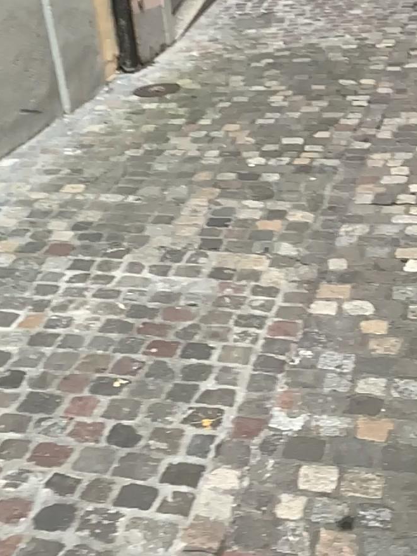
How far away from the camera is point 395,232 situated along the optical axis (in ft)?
11.7

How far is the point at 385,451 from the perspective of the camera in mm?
2440

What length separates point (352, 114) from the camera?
490 centimetres

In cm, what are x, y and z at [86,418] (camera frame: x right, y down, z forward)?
(-32, 36, 263)

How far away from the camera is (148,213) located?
3869 mm

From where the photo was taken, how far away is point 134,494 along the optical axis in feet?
7.71

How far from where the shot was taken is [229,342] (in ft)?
9.70

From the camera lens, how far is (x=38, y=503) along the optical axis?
7.64 ft

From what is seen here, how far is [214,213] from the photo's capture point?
12.6 feet

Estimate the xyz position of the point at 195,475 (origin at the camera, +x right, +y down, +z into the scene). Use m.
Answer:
(-0.03, 0.46, 2.41)

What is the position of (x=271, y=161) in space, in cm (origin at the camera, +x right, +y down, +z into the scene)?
(27, -50, 435)

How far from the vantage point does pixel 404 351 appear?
285 centimetres
